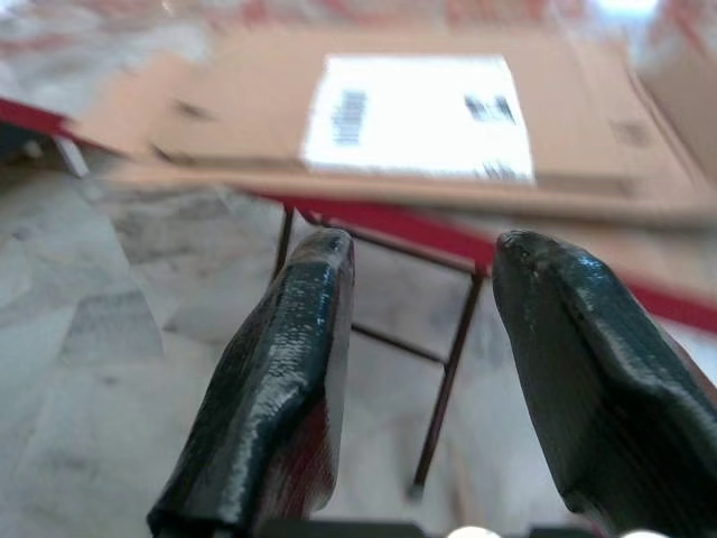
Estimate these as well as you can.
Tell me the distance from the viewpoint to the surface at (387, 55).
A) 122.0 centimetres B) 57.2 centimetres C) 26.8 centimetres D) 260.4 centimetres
C

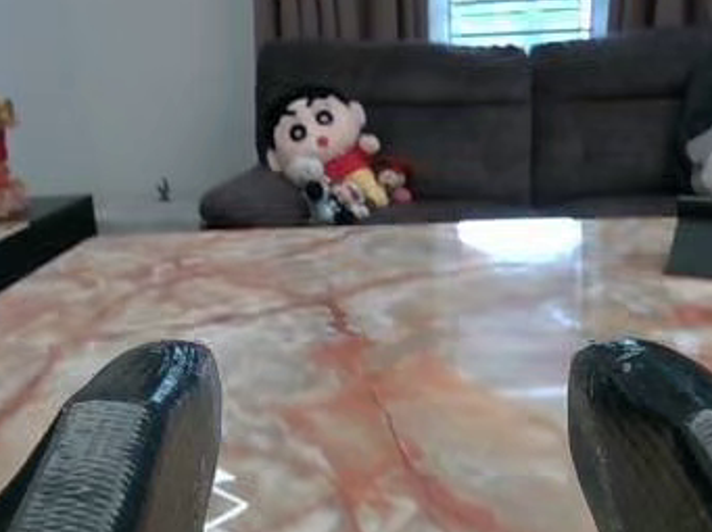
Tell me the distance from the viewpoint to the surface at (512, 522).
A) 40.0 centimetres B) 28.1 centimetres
A

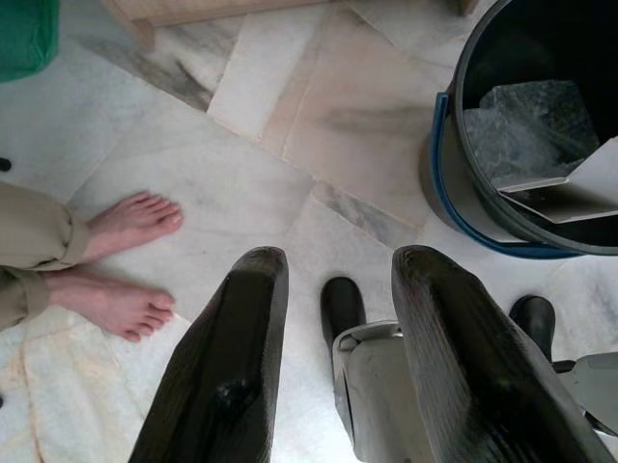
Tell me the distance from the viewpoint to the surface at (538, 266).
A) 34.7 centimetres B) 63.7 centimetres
B

